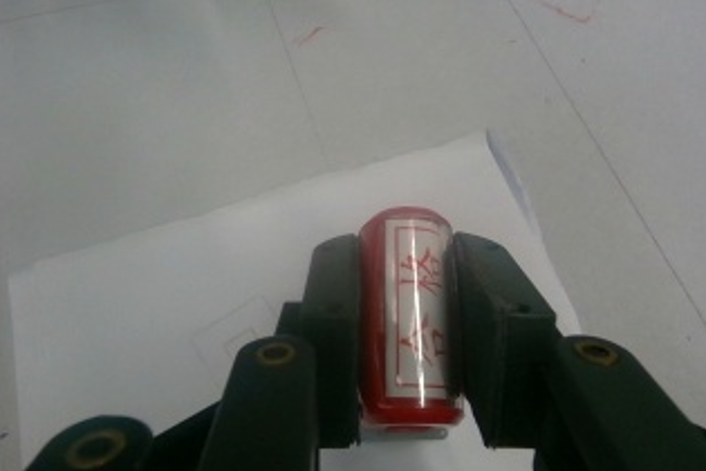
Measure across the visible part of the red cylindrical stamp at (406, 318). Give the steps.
True size ≈ 4.4 cm
Edge pixels: (401, 207), (412, 429)
Size in the image = √((412 − 401)² + (429 − 207)²) = 222 px
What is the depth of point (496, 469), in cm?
12.5
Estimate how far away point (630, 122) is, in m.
0.172
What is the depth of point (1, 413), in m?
0.127
